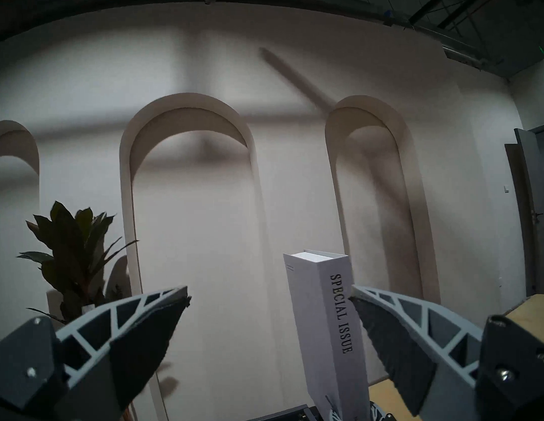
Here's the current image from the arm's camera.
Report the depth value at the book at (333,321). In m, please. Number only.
0.25
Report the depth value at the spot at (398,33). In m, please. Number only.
2.07
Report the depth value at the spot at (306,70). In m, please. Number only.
1.72
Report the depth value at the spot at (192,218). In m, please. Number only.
1.57
